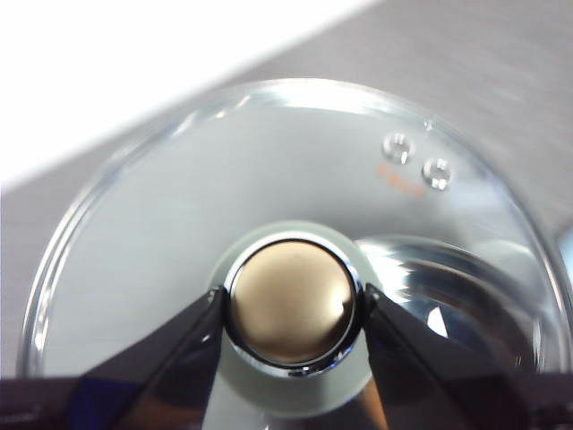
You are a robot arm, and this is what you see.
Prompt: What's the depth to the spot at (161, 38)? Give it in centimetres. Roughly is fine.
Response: 60 cm

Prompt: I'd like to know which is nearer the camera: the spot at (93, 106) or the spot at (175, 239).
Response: the spot at (175, 239)

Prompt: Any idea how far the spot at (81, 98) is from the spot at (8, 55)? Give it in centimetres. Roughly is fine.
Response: 11 cm

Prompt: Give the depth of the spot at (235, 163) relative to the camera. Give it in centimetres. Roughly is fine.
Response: 61 cm

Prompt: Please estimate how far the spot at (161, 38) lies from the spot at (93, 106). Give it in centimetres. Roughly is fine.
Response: 15 cm

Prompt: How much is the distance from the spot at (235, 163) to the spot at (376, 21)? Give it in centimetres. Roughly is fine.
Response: 35 cm

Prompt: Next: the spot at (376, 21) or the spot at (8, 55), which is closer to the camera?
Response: the spot at (8, 55)

